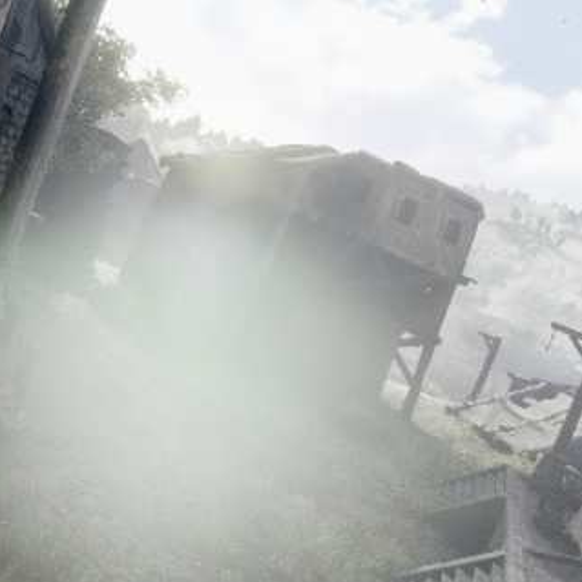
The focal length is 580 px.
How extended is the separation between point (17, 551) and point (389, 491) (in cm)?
1202

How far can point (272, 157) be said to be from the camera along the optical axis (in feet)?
79.2

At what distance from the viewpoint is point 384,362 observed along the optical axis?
2637 centimetres

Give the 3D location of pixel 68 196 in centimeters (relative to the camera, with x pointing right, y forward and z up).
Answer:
(-1135, 2821, 486)

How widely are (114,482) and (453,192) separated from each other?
666 inches

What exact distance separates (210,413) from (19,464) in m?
7.77

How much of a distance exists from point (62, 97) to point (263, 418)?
560 inches

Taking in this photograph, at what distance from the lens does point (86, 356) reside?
51.4 feet

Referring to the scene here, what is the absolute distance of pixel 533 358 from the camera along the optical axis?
77387 millimetres

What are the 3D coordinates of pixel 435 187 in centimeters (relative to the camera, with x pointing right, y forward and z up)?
(538, 2268, 408)

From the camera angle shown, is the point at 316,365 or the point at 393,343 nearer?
the point at 316,365

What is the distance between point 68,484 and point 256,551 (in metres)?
3.65

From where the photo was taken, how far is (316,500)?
15.0 m

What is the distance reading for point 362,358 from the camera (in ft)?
84.5

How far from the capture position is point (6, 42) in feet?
26.0

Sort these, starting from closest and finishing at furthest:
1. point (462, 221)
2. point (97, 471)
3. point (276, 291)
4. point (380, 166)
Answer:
1. point (97, 471)
2. point (380, 166)
3. point (462, 221)
4. point (276, 291)

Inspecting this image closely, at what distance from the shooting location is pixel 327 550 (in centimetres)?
1199

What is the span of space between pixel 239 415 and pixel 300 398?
4.55 m

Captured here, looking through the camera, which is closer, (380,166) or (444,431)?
(380,166)

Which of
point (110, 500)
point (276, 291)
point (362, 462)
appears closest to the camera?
point (110, 500)

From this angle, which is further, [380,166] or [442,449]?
[442,449]

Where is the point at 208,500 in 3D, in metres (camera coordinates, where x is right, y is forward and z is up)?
(-1.72, 12.34, -4.09)

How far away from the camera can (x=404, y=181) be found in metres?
22.1
